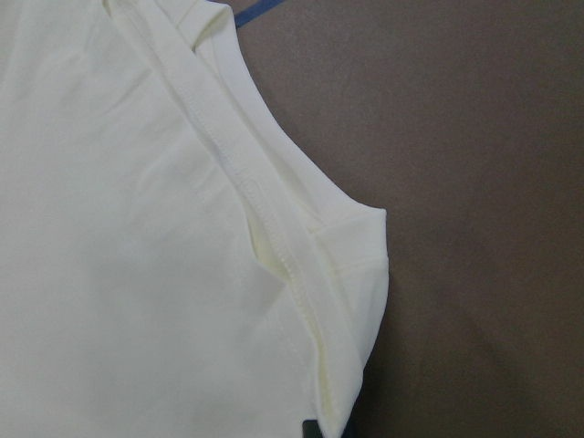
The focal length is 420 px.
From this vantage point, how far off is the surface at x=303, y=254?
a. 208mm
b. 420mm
a.
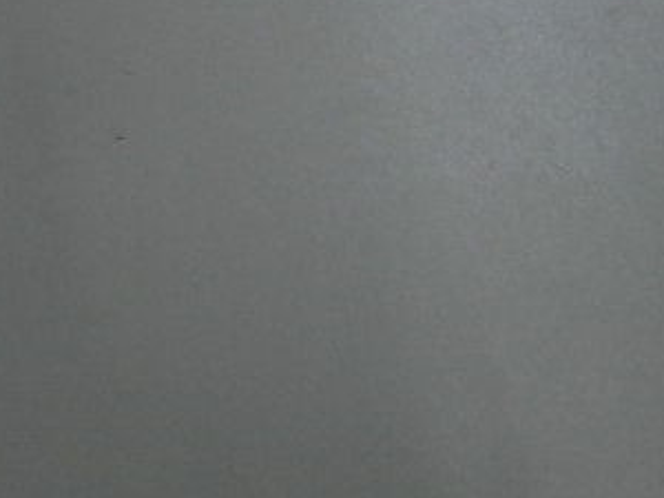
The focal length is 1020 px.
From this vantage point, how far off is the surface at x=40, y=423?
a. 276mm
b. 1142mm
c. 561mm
a.
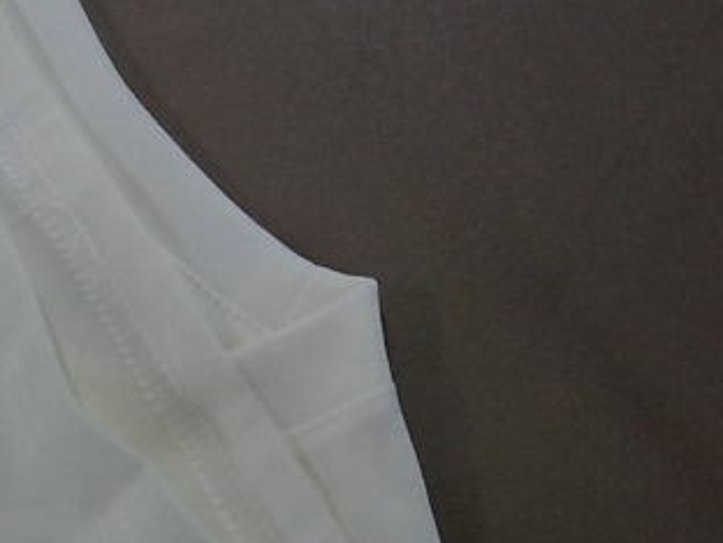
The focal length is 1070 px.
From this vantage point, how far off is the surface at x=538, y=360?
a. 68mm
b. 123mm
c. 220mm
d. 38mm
c.
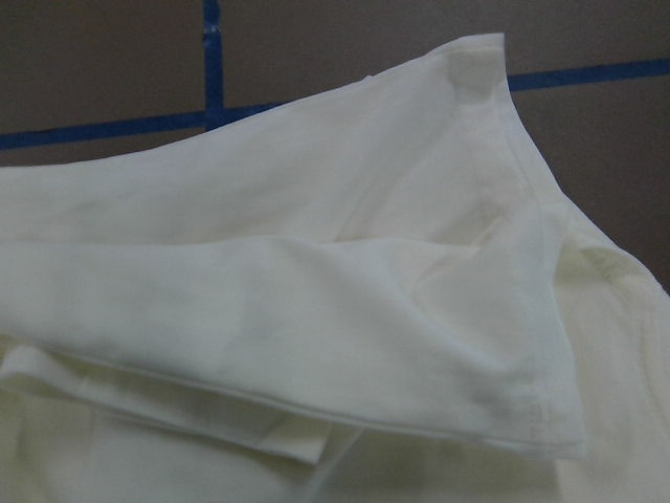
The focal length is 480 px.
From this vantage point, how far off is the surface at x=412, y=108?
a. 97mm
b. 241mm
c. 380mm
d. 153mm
b.
